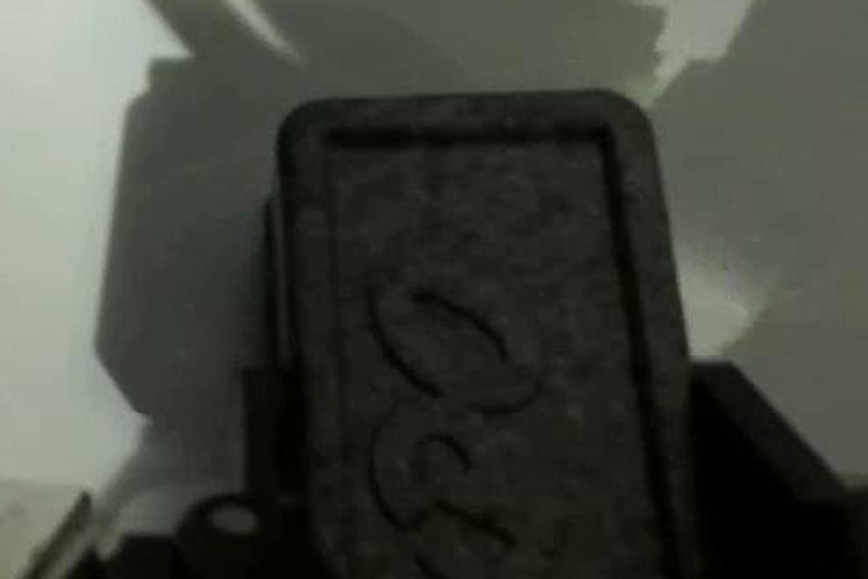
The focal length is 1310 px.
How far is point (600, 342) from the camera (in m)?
0.150
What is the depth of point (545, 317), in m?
0.150
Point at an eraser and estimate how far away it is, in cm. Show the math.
Pixel: (483, 260)
Edge pixels: (270, 454), (688, 385)
Apparent size = √((688 - 270)² + (454 - 385)²) = 424 px
Physical size ≈ 4.7 cm
Distance from the camera = focal length · physical size / apparent size = 1310 · 4.7 / 424 = 14.5 cm
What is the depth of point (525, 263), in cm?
15.2
